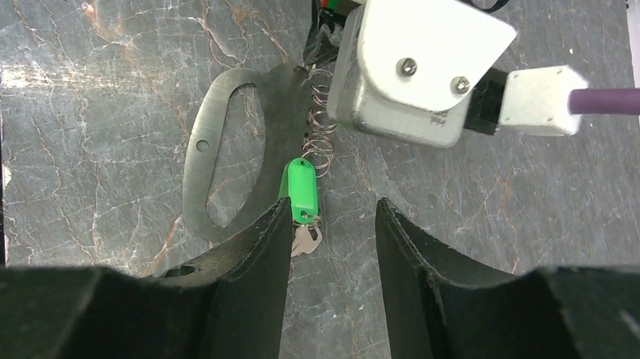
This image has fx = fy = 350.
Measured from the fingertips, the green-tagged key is 10.3 cm away.
